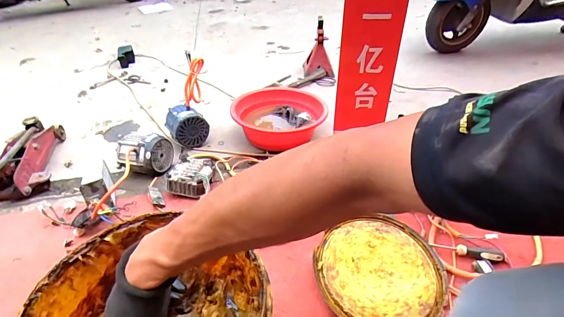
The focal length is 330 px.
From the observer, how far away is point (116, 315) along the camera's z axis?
36.4 cm

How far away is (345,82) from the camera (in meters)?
1.46

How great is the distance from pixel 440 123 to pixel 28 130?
1.49 metres

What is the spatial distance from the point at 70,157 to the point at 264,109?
0.81 meters

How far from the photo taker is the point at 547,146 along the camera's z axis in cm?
17.8

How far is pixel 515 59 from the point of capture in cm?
185.0

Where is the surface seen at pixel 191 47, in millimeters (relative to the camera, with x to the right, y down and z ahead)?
(-683, -842, 2485)

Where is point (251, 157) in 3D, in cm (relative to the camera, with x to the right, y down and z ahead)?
(-11.4, -0.4, 122.8)

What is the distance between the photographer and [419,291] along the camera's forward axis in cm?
71.5

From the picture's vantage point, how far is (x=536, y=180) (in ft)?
0.60

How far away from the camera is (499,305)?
0.689 ft

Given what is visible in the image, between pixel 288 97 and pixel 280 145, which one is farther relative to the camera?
pixel 288 97

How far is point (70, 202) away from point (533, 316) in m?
1.17

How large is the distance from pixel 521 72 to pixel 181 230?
209.4 cm

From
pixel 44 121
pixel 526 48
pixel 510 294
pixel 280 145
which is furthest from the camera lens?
pixel 526 48

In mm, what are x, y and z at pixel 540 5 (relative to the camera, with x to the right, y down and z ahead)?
(1264, -752, 1602)

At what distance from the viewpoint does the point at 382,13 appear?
2.886 ft

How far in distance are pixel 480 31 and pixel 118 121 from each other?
6.504 feet

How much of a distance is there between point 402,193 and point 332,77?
1665 mm

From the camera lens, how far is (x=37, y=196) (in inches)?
43.83

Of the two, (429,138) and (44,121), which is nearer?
(429,138)

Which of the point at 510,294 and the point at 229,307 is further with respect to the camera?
the point at 229,307

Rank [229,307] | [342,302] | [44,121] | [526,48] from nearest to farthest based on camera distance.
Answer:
[229,307] → [342,302] → [44,121] → [526,48]
